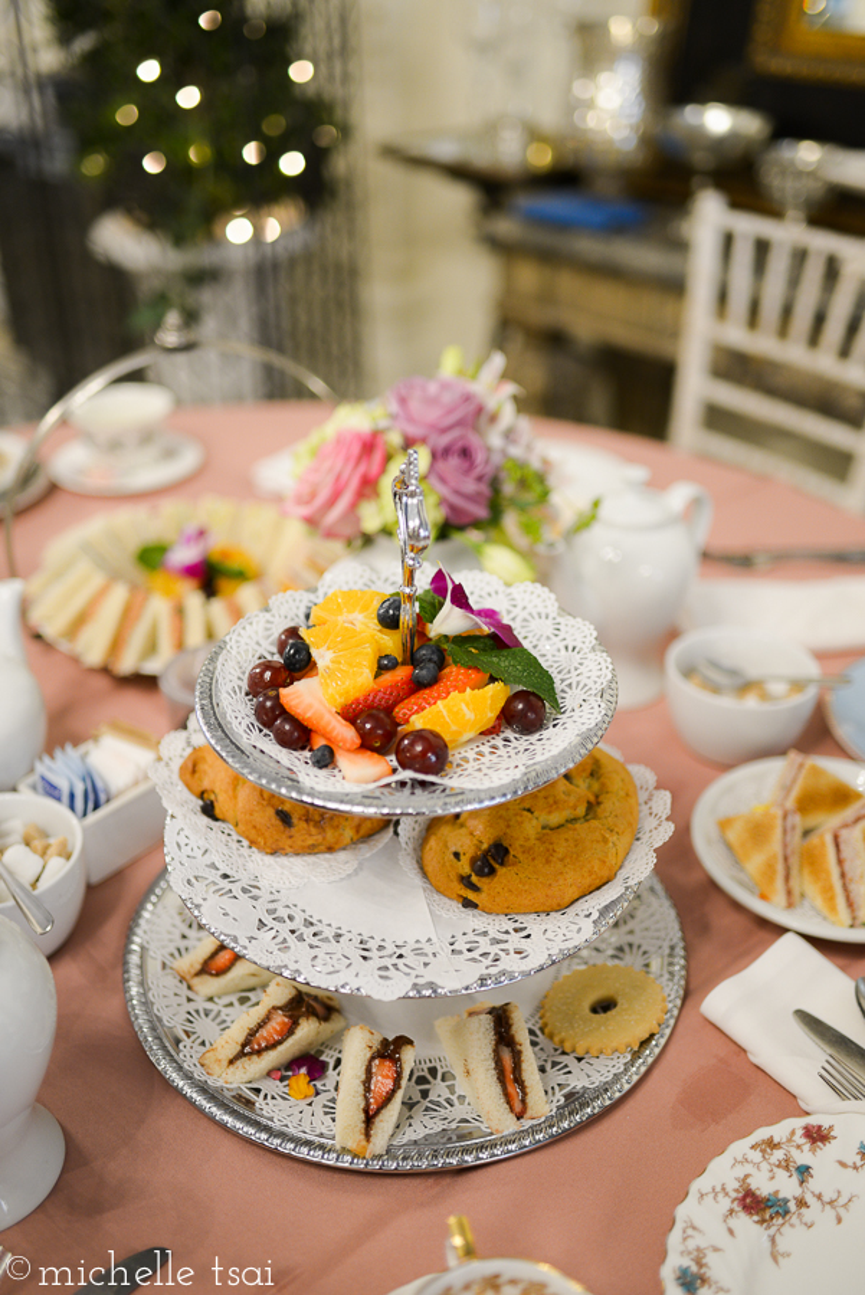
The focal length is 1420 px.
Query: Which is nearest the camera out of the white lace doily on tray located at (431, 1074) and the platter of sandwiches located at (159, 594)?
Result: the white lace doily on tray
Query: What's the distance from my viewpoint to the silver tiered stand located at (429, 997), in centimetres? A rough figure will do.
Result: roughly 75 centimetres
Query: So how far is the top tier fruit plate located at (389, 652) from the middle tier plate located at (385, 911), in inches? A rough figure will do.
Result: roughly 6 inches
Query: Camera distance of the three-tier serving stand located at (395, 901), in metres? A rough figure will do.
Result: roughly 0.79 metres
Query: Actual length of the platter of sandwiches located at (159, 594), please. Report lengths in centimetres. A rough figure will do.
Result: roughly 28 centimetres
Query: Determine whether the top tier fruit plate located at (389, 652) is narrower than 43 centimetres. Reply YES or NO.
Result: YES
